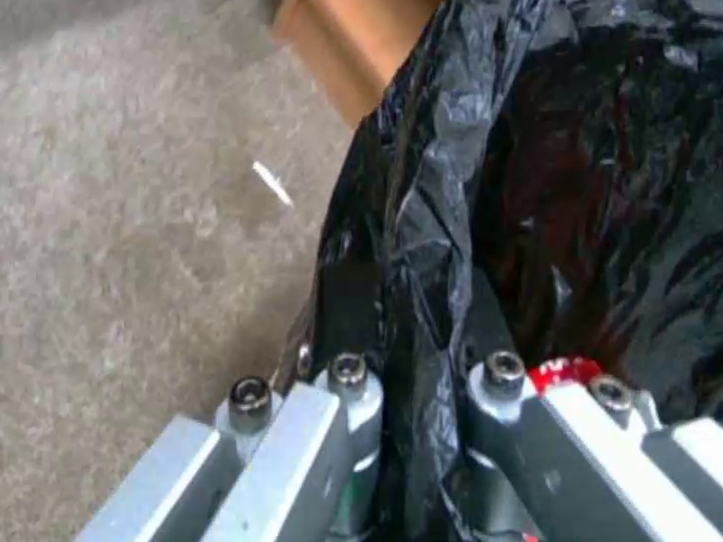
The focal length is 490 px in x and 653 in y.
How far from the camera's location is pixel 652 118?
17.6cm

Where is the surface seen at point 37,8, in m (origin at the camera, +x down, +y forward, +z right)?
(-0.161, 0.385, -0.265)

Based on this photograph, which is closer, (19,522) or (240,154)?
(19,522)

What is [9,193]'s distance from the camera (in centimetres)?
32.2

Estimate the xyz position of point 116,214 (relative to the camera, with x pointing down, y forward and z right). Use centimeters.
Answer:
(-3.2, 35.9, -18.3)

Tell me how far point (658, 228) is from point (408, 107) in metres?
0.13

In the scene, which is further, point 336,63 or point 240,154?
point 336,63

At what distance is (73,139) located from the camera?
360 millimetres

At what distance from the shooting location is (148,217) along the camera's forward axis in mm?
371

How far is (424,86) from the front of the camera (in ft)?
0.39

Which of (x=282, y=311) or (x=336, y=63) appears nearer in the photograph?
(x=282, y=311)

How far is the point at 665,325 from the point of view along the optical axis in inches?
7.79

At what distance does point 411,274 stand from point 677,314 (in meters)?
0.15

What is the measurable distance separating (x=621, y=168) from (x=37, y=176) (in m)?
0.36

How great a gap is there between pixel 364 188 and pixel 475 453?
67 mm

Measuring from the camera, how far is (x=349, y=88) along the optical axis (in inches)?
20.52

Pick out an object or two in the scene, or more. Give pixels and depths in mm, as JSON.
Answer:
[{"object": "trash bin", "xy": [619, 147], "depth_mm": 183}]

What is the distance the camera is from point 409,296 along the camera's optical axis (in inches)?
3.95
